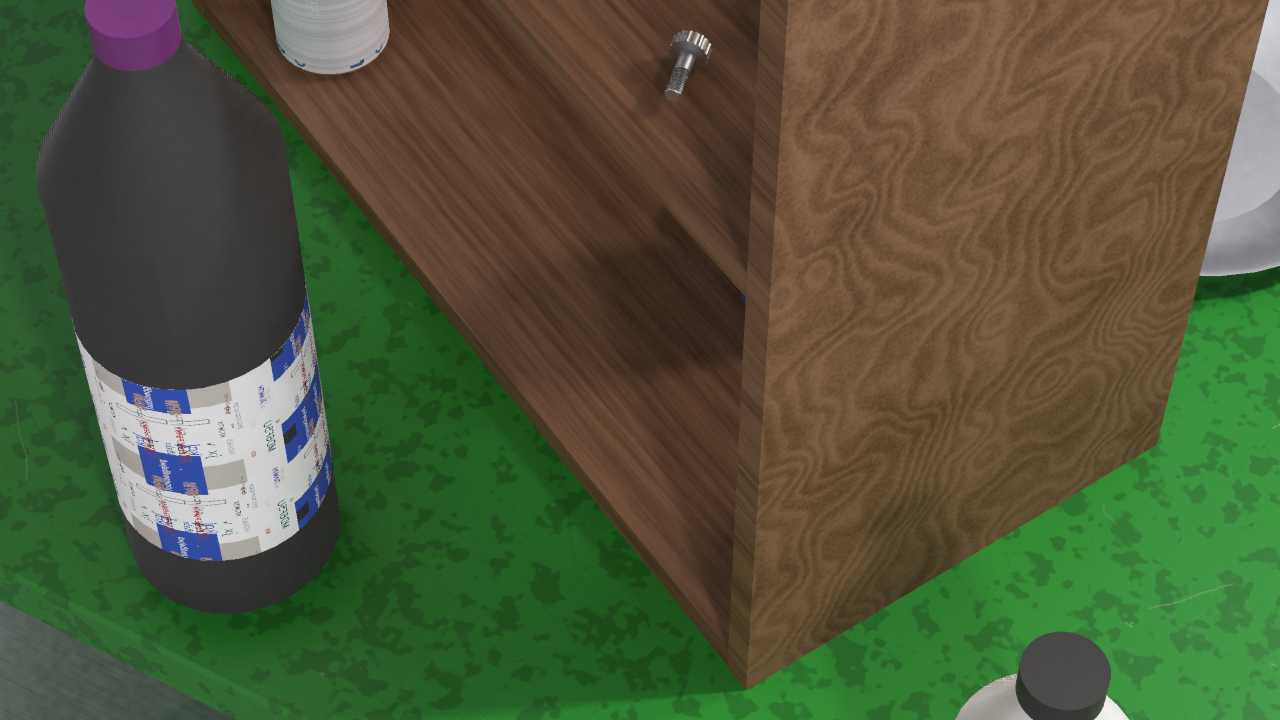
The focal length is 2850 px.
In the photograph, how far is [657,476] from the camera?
1.196 meters

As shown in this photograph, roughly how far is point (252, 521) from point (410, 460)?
111mm

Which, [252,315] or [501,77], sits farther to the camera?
[501,77]

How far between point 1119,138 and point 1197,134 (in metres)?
0.048

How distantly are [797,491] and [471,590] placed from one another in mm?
184

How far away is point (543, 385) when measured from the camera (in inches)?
48.19

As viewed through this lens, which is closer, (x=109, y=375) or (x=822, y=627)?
(x=109, y=375)

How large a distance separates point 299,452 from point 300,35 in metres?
0.270

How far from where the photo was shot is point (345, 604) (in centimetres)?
117.3

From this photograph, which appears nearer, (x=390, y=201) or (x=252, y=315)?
(x=252, y=315)

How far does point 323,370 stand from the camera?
1245 mm

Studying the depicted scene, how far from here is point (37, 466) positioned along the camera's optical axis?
1.214 meters

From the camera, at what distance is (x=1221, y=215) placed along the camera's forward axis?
1.293 m

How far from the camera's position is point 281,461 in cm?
110.5

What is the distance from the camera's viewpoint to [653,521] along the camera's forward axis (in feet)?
3.878

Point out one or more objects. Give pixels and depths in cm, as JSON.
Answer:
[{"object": "bolt", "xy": [686, 59], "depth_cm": 99.7}]

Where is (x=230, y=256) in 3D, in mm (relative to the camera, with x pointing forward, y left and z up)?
(998, 143, 36)

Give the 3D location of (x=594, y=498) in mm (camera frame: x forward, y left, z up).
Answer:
(1203, 19, -58)
